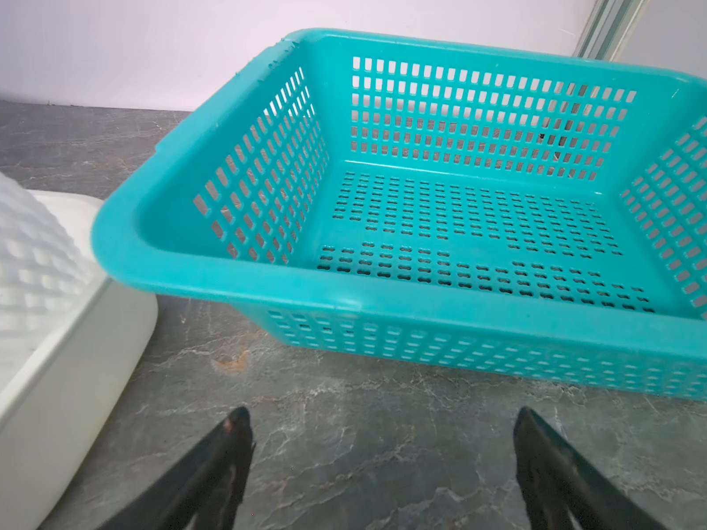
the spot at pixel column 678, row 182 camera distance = 9 inches.
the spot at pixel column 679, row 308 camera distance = 8 inches.
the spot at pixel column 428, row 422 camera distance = 6 inches.
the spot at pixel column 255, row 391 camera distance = 7 inches.
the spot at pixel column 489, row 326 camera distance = 3 inches.
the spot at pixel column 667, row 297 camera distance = 8 inches.
